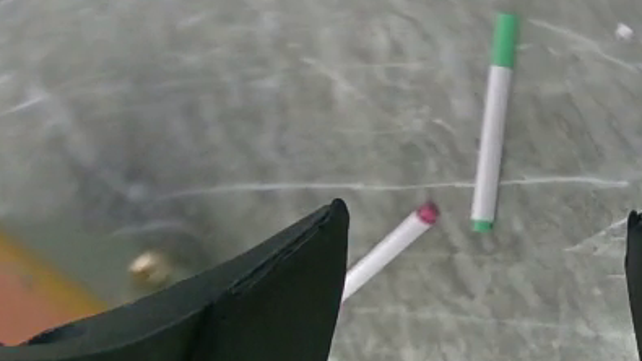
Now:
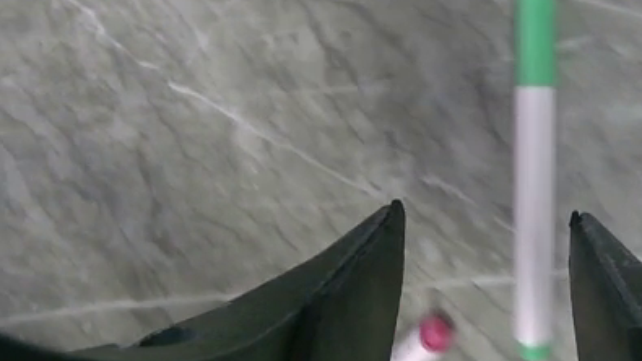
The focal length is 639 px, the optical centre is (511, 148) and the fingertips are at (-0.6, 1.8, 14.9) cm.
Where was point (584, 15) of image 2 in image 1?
[534, 30]
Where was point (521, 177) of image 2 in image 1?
[486, 119]
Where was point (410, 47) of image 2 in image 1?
[437, 44]
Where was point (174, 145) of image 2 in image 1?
[298, 92]
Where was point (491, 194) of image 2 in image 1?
[471, 132]
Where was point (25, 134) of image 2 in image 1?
[216, 81]
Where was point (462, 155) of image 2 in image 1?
[457, 108]
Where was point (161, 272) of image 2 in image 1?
[277, 168]
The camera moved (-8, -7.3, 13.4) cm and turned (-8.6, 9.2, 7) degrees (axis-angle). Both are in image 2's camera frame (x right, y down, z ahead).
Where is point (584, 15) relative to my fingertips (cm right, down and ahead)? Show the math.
In image 1: (534, 30)
Lens distortion: small
With the camera's turn undone = (534, 30) rotated by (8.6, -9.2, -7) degrees = (408, -70)
Disparity in x = 408 - 584 = -176 px
Pixels from centre = 408 - 511 = -103 px
Depth = (focal length * move right - pixels from centre * move ahead) / disparity = (639 * (-8) - (-103) * 13.4) / (-176) = (-5112 - (-1380.2)) / (-176) = -3731.8 / (-176) = 21.2 cm
Right of the camera = (x - centre x) * depth / focal length = (584 - 511) * 21.2 / 639 = 2.4 cm
Down from the camera = (y - centre y) * depth / focal length = (15 - 148) * 21.2 / 639 = -4.4 cm
From the fingertips = (right, down, depth) - fingertips = (2.4, -4.4, 21.2) - (-0.6, 1.8, 14.9) = (3.0, -6.2, 6.3) cm
Between the fingers? no
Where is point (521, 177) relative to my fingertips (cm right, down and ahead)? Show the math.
In image 1: (486, 119)
Lens distortion: small
With the camera's turn undone = (486, 119) rotated by (8.6, -9.2, -7) degrees = (371, 30)
Disparity in x = 371 - 521 = -150 px
Pixels from centre = 371 - 511 = -140 px
Depth = (focal length * move right - pixels from centre * move ahead) / disparity = (639 * (-8) - (-140) * 13.4) / (-150) = (-5112 - (-1876)) / (-150) = -3236 / (-150) = 21.6 cm
Right of the camera = (x - centre x) * depth / focal length = (521 - 511) * 21.6 / 639 = 0.3 cm
Down from the camera = (y - centre y) * depth / focal length = (177 - 148) * 21.6 / 639 = 1.0 cm
From the fingertips = (right, down, depth) - fingertips = (0.3, 1.0, 21.6) - (-0.6, 1.8, 14.9) = (0.9, -0.8, 6.7) cm
Between the fingers? no
